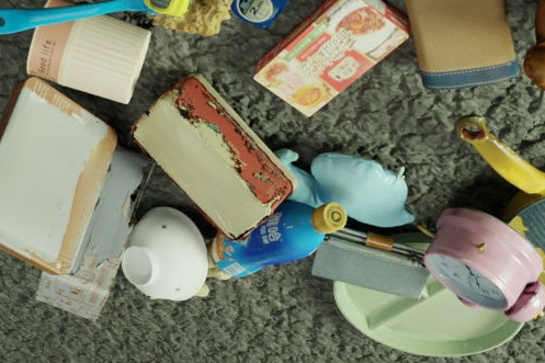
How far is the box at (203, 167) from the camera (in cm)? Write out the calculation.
Endpoints: (162, 94), (271, 214)
Physical span ≈ 17.1 cm
Span in the image = √((271 − 162)² + (214 − 94)²) = 162 px
Focal length ≈ 1010 px
Depth = focal length × physical span ÷ span in the image = 1010 × 17.1 ÷ 162 = 106.6 cm
